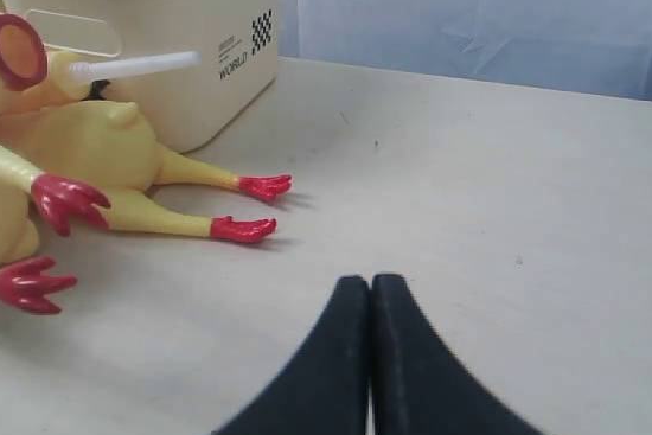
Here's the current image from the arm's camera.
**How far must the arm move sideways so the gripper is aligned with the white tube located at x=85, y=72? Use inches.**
Looks like 7.9 in left.

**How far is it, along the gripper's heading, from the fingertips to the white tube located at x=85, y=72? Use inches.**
It's 12.6 in.

